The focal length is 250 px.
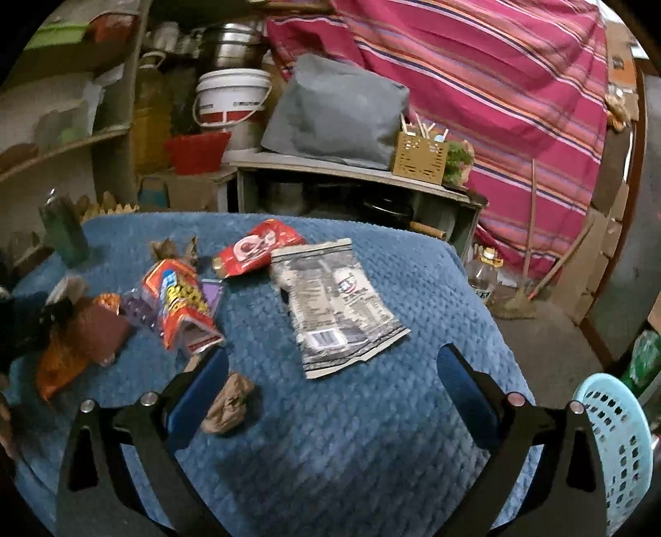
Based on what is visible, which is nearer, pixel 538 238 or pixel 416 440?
pixel 416 440

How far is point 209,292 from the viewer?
0.779ft

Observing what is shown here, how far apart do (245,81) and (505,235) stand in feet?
4.400

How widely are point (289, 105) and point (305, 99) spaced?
3.86 inches

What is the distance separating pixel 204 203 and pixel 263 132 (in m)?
0.449

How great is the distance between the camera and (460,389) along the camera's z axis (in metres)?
0.081

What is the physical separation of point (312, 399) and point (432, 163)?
703 mm

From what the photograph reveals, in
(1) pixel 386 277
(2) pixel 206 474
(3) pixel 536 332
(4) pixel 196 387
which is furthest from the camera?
(3) pixel 536 332

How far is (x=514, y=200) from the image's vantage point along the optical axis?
984mm

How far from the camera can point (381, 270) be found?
30.9cm

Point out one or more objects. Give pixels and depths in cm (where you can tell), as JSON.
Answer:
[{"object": "red wrapper", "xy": [256, 247], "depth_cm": 28.2}, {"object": "light-blue basket", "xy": [615, 445]}, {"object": "silver packet", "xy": [334, 301], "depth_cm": 22.8}, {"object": "crumpled brown paper ball", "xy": [229, 403], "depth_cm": 12.6}, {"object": "orange-red wrapper", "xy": [181, 305], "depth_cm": 16.6}]

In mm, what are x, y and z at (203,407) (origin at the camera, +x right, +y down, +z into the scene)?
(-47, 50, 75)

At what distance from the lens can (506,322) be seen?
101.8cm

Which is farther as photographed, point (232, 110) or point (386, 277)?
point (232, 110)

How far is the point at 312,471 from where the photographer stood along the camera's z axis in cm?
11.7

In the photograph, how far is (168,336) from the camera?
0.525ft

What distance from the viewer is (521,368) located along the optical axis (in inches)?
30.96

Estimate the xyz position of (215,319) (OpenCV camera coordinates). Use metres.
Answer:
(-0.109, 0.045, 0.219)
